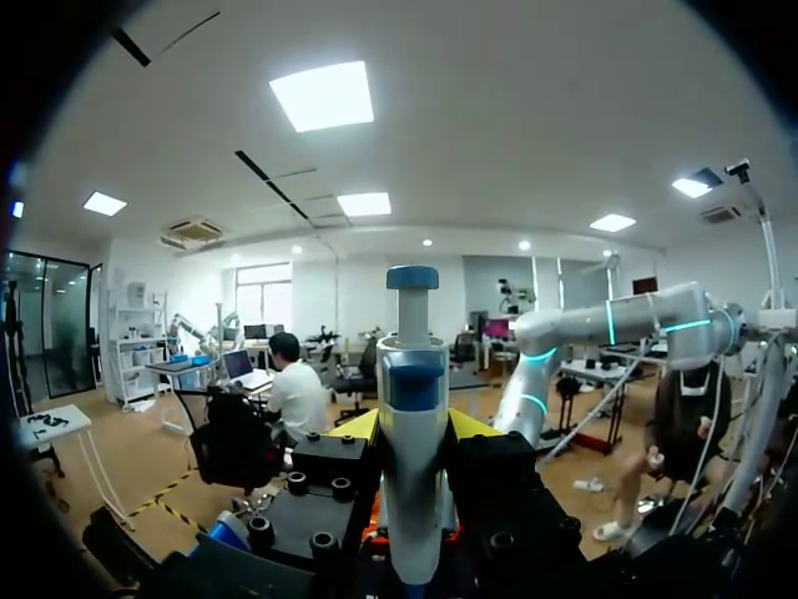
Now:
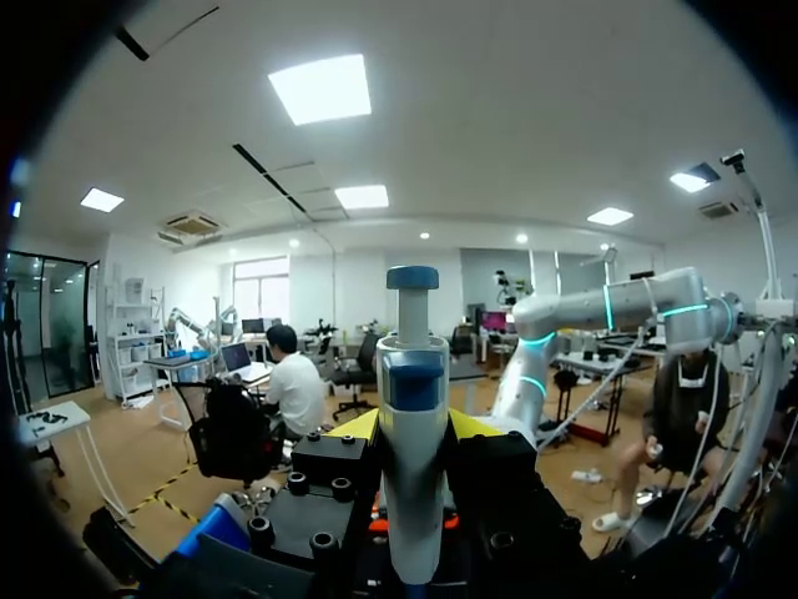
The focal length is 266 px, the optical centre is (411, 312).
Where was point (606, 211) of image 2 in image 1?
[608, 218]
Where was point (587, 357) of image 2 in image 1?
[590, 365]
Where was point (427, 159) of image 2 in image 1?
[429, 166]
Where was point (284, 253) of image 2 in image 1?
[287, 260]
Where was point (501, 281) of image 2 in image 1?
[504, 289]
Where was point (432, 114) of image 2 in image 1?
[434, 121]
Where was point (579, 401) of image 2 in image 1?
[581, 410]
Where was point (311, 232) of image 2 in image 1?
[313, 239]
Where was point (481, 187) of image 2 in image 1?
[484, 195]
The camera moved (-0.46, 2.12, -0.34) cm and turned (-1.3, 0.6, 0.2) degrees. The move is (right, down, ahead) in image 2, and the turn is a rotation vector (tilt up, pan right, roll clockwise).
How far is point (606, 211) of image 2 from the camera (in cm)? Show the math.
Match in image 1: (608, 218)
Lens distortion: too large to triangulate
Depth by eye ≈ 295.5 cm
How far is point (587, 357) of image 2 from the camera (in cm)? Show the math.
Match in image 1: (590, 365)
Lens distortion: too large to triangulate
Depth by eye ≈ 211.7 cm
